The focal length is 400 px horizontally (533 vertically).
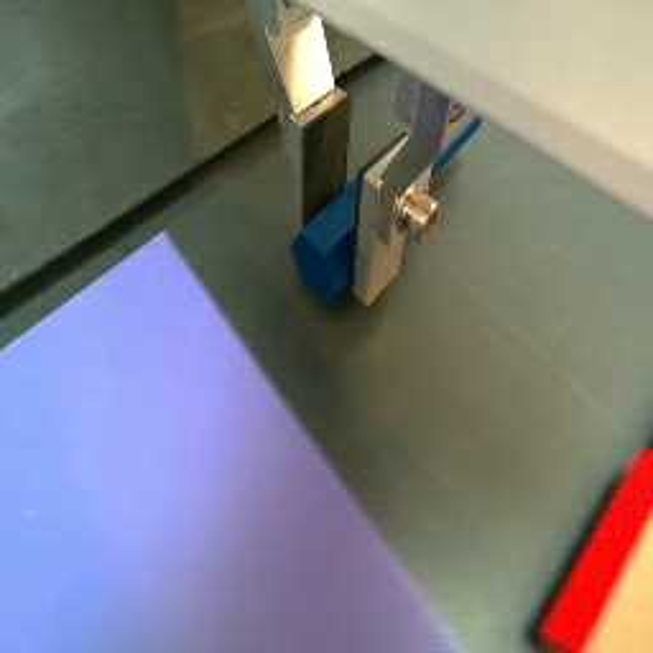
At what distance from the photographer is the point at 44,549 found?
0.06m

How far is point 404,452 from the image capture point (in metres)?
0.13

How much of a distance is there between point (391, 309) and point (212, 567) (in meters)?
0.11

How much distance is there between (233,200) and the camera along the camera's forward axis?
7.00 inches

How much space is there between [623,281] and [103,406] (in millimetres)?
187

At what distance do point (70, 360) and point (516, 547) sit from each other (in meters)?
0.12

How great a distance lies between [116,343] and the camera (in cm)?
8.1

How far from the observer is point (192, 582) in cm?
6.3

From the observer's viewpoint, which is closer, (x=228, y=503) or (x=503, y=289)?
(x=228, y=503)

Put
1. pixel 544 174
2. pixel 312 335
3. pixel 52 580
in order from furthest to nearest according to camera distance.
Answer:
pixel 544 174, pixel 312 335, pixel 52 580

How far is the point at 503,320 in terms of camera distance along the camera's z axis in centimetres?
15.1

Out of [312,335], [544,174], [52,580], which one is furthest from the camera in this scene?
[544,174]

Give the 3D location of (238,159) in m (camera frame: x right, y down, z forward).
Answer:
(-0.038, -0.061, 0.190)

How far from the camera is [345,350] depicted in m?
0.14

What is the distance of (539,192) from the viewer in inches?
7.19

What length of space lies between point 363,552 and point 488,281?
120 mm

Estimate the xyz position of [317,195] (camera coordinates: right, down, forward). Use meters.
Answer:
(0.000, -0.038, 0.151)

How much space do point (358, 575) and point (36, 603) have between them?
50 mm

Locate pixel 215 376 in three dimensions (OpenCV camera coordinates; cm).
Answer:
(-2.0, 0.7, 7.8)

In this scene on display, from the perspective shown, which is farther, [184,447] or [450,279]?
[450,279]

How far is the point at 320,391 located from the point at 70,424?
79 millimetres

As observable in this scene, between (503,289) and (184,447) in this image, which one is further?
(503,289)

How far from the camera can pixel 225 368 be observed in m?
0.08
